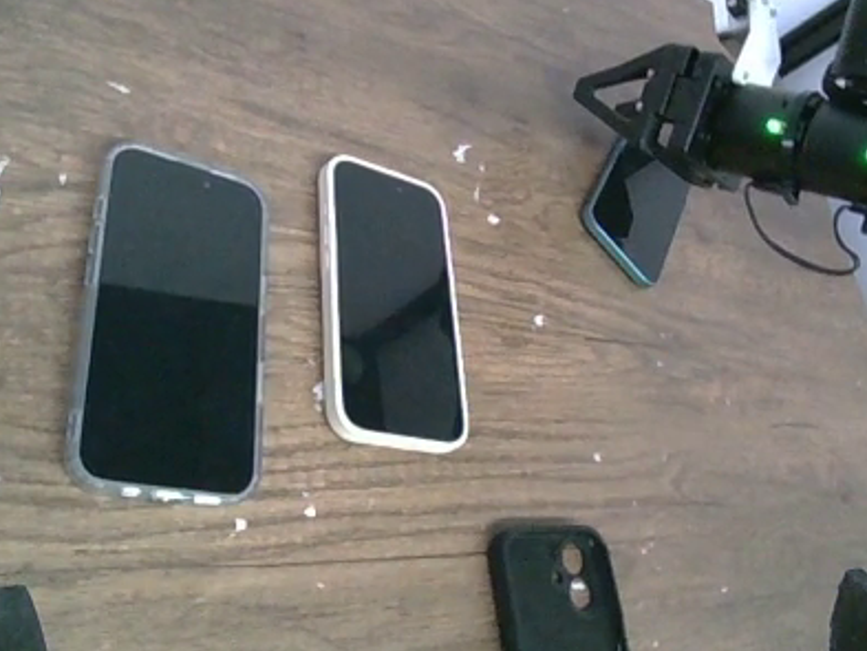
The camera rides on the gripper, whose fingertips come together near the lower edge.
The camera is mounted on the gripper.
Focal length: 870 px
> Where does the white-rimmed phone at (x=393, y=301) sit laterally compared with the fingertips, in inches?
Left 0.7 inches
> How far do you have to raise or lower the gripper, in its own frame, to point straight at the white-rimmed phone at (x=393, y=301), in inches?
Down 3.9 inches
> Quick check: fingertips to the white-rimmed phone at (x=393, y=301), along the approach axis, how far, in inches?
12.6 inches
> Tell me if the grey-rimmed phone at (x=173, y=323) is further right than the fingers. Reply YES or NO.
NO
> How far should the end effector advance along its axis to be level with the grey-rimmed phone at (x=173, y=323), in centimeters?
24.6 centimeters
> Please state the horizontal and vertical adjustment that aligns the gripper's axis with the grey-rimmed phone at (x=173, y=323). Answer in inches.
Left 4.1 inches, then down 3.1 inches
